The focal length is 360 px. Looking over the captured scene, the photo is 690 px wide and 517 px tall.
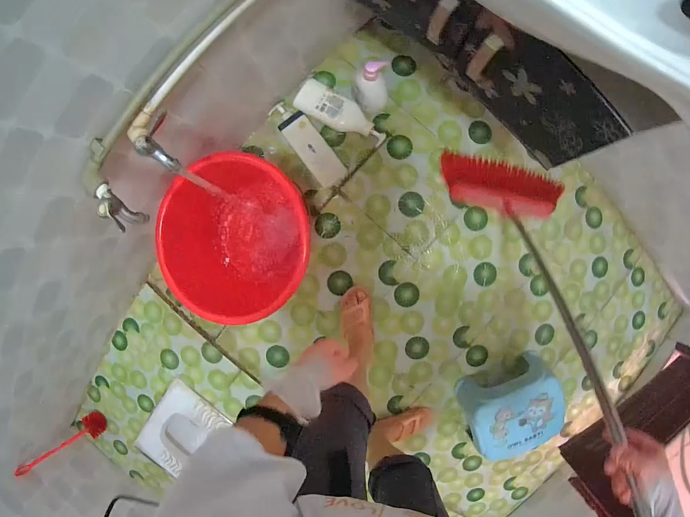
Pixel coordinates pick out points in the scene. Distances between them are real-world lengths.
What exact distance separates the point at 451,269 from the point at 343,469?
691 millimetres

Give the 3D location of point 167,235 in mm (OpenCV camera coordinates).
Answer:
(-536, -74, 994)

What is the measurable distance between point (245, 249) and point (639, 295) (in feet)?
4.448

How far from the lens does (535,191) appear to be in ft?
3.263

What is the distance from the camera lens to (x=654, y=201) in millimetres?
751

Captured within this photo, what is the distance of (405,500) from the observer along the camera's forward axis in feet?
2.104

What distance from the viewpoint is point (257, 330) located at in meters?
1.077

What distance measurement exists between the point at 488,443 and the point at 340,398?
1.950 feet

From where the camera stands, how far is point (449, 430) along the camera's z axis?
1066mm

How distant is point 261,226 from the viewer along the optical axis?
0.980 meters

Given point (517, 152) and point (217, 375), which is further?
point (217, 375)

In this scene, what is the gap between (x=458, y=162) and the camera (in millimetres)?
996

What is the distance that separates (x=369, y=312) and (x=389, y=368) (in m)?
0.205

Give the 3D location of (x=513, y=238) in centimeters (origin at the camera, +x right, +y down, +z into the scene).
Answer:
(49.7, -6.2, 99.2)

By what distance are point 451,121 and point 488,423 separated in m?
0.884

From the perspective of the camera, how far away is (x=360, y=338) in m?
1.002

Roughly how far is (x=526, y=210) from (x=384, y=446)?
0.835m

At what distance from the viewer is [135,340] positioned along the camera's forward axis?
3.559 ft

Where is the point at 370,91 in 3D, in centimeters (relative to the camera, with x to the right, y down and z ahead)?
(5.5, -41.3, 82.5)

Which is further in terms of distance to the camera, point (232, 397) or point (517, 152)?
point (232, 397)
